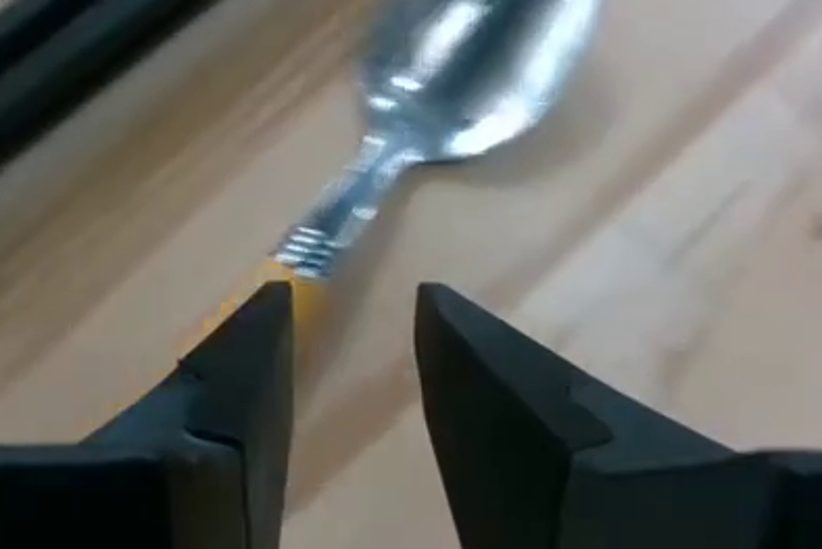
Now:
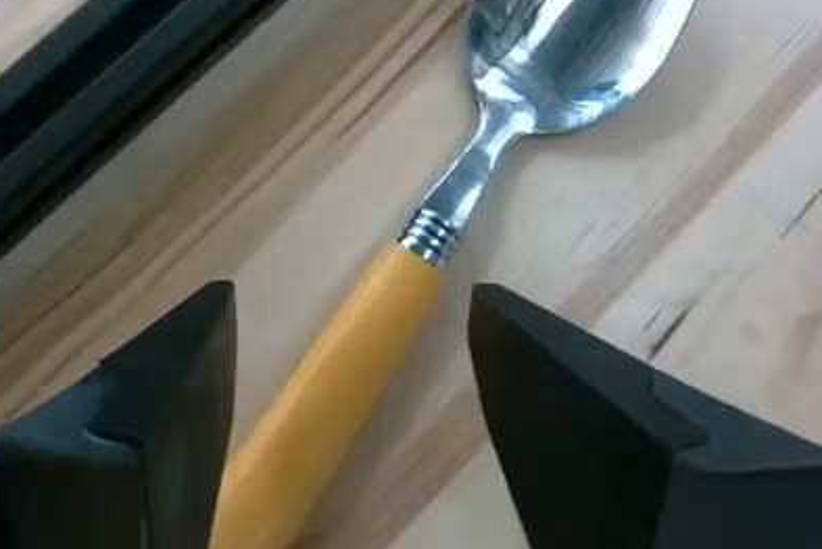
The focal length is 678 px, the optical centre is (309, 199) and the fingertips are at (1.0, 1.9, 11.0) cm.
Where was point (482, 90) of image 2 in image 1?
[377, 114]
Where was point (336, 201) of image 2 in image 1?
[233, 210]
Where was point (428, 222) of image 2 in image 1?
[309, 240]
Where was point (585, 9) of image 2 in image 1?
[479, 44]
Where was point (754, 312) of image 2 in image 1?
[628, 345]
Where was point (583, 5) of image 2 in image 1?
[477, 40]
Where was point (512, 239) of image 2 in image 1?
[397, 260]
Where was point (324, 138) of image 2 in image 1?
[227, 149]
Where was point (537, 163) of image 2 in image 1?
[427, 189]
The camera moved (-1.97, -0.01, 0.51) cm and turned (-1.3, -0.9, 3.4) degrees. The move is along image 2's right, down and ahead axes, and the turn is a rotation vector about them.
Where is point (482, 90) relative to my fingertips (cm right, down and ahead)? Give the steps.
Same point in image 1: (377, 114)
Lens distortion: small
Without the rotation = (377, 114) rotated by (1.3, 0.9, -3.4) degrees = (382, 94)
Parallax in x = 382 - 482 = -100 px
Pixels from centre = 382 - 309 = 73 px
Depth = (focal length * move right - pixels from centre * move ahead) / parallax = (678 * (-1.97) - 73 * 0.51) / (-100) = (-1335.66 - 37.23) / (-100) = -1372.89 / (-100) = 13.7 cm
Right of the camera = (x - centre x) * depth / focal length = (482 - 309) * 13.7 / 678 = 3.5 cm
Down from the camera = (y - centre y) * depth / focal length = (90 - 199) * 13.7 / 678 = -2.2 cm
Offset = (right, down, depth) - fingertips = (3.5, -2.2, 13.7) - (1.0, 1.9, 11.0) = (2.5, -4.1, 2.7) cm
Between the fingers? no
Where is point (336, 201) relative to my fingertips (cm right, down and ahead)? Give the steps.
Same point in image 1: (233, 210)
Lens distortion: small
Without the rotation = (233, 210) rotated by (1.3, 0.9, -3.4) degrees = (244, 199)
Parallax in x = 244 - 336 = -92 px
Pixels from centre = 244 - 309 = -65 px
Depth = (focal length * move right - pixels from centre * move ahead) / parallax = (678 * (-1.97) - (-65) * 0.51) / (-92) = (-1335.66 - (-33.15)) / (-92) = -1302.51 / (-92) = 14.2 cm
Right of the camera = (x - centre x) * depth / focal length = (336 - 309) * 14.2 / 678 = 0.6 cm
Down from the camera = (y - centre y) * depth / focal length = (201 - 199) * 14.2 / 678 = 0.0 cm
Offset = (right, down, depth) - fingertips = (0.6, 0.0, 14.2) - (1.0, 1.9, 11.0) = (-0.4, -1.9, 3.2) cm
Between the fingers? no
